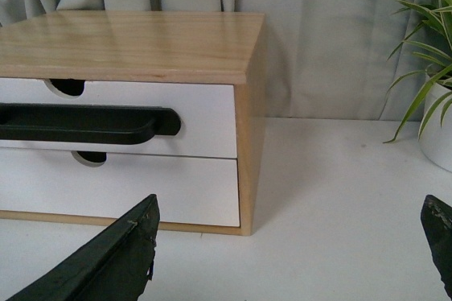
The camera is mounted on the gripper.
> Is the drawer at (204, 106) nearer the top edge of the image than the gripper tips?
yes
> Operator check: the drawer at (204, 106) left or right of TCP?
left
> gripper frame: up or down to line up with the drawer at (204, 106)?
down
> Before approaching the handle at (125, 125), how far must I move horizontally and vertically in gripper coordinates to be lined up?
left: 5.0 inches and down: 2.8 inches
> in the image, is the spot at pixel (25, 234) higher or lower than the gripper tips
lower
